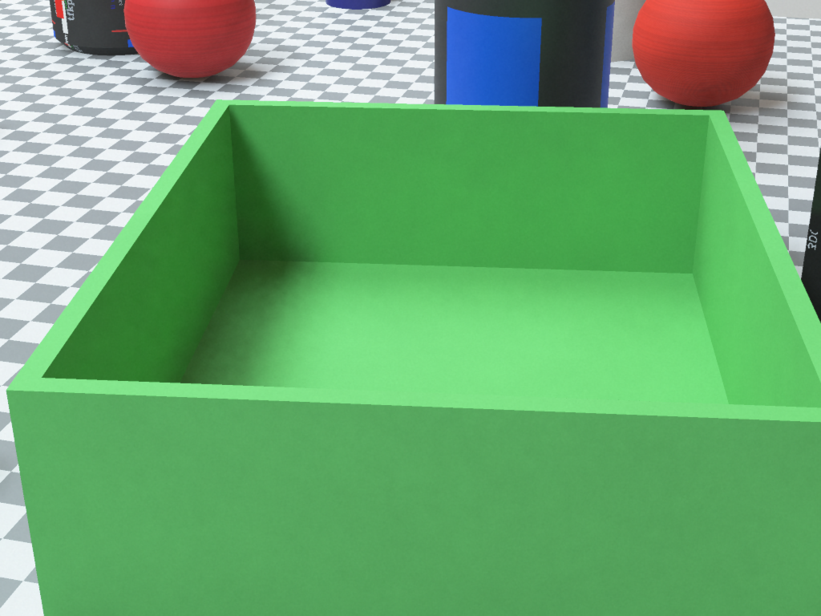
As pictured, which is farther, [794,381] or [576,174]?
[576,174]

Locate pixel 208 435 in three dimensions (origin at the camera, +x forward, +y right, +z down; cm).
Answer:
(26.4, -4.2, 2.7)

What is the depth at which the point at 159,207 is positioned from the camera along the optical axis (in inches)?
13.94

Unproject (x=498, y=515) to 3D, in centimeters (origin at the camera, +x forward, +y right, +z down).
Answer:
(26.7, 1.8, 4.4)

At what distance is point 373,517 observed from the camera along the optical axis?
10.61 inches

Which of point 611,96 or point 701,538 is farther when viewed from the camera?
point 611,96

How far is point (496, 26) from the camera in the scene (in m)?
0.453

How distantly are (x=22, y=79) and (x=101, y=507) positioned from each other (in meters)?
0.462

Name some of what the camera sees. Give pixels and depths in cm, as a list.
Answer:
- bin (433, 304): 42.9 cm

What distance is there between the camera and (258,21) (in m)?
0.794

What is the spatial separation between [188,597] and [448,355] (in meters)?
0.138

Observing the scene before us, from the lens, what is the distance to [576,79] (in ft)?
1.524

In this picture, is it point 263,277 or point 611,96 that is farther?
point 611,96

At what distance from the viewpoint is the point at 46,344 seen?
0.920 ft

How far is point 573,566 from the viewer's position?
0.889ft

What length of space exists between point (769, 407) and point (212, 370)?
0.188 m

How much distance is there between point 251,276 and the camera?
45.0cm

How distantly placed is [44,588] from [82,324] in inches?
2.37
